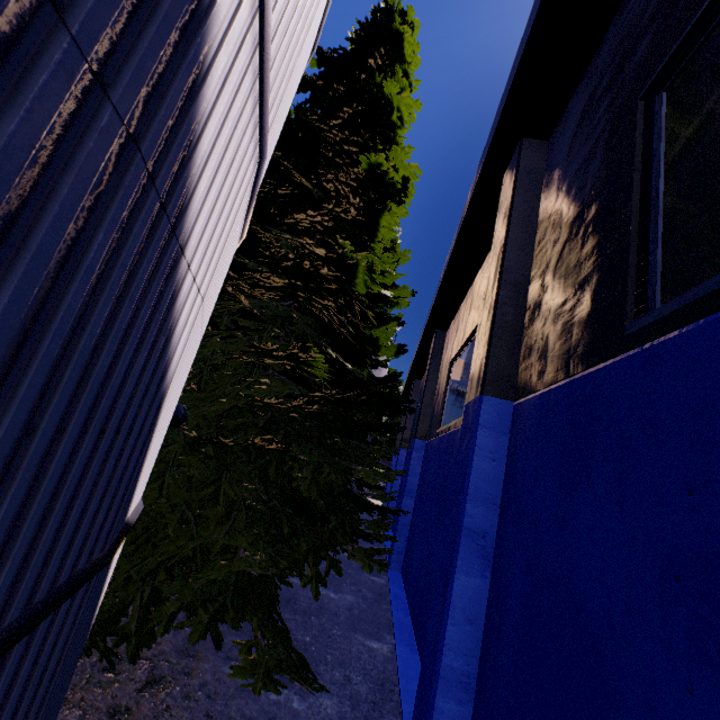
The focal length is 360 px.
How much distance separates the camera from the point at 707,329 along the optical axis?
2.20 metres

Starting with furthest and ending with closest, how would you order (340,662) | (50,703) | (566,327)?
(340,662) → (566,327) → (50,703)

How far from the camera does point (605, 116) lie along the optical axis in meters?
4.37

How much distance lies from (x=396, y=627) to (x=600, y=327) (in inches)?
352

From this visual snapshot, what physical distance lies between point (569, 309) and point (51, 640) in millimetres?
5022

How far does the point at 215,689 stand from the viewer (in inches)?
212

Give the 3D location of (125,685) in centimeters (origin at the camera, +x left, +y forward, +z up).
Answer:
(326, 501, -453)

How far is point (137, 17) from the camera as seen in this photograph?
3.49 ft

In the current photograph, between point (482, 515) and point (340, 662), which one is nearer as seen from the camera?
point (482, 515)

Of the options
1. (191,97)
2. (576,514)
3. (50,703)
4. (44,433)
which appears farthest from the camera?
(576,514)

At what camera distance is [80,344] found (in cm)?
123

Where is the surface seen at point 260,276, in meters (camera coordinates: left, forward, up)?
(1.85, 6.70, 1.56)

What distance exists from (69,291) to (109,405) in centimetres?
71

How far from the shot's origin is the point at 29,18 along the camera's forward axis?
0.78m

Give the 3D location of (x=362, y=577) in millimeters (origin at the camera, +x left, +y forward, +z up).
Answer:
(-95, 12156, -7351)

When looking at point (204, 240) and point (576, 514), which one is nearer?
point (204, 240)

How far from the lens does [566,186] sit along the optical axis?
5.19 meters

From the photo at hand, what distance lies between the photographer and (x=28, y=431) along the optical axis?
1.10m

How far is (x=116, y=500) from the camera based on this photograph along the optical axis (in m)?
2.09

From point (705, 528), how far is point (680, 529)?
17 cm

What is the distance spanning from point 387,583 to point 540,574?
33.9ft

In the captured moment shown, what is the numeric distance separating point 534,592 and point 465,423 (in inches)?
108
